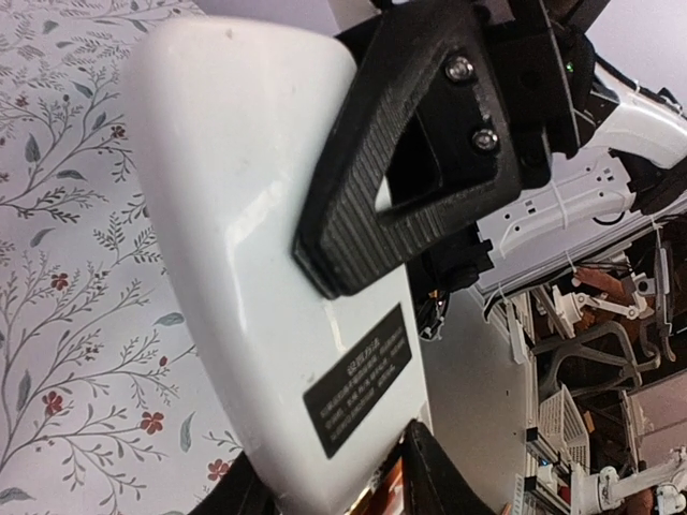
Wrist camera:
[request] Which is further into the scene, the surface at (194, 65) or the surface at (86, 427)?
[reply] the surface at (86, 427)
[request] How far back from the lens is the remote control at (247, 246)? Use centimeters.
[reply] 5.2 centimeters
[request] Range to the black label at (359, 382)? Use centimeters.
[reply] 7.1 centimeters
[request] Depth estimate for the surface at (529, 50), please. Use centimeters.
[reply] 8.6 centimeters
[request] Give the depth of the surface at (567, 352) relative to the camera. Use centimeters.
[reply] 143.4 centimeters
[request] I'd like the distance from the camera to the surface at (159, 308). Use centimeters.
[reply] 26.6 centimeters
